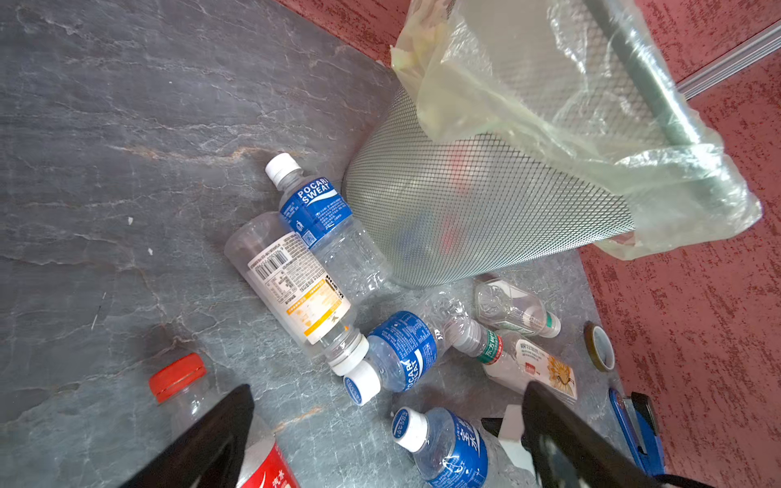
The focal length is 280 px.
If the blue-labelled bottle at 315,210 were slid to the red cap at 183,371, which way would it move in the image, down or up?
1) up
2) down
2
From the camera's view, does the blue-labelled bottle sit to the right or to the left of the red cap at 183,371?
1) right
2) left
1
